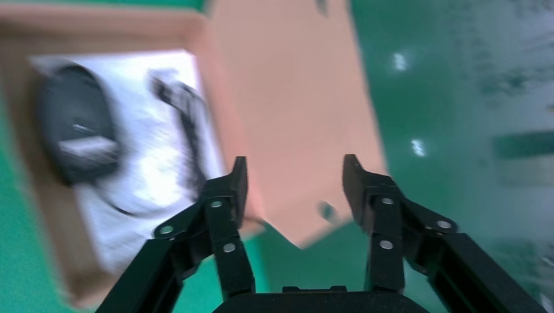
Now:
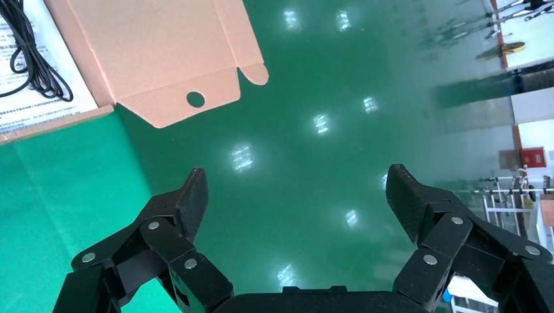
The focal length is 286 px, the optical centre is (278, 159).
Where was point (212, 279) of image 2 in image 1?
on the gripper
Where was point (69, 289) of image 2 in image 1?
on the gripper
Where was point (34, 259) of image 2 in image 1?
out of view
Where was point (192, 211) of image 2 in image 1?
on the gripper
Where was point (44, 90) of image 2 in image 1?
hidden
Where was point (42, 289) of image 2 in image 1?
out of view
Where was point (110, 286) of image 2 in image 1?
on the gripper
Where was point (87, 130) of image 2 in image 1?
hidden
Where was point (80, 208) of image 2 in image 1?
out of view
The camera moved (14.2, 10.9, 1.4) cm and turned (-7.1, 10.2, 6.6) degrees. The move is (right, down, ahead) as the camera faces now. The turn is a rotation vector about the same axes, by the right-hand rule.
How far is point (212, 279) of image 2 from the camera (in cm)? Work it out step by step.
Match in image 1: it moves with the camera, so can't triangulate
Depth by eye: about 7.7 cm
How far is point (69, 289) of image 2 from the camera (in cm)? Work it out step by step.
Match in image 1: it moves with the camera, so can't triangulate
Depth by eye: about 7.5 cm
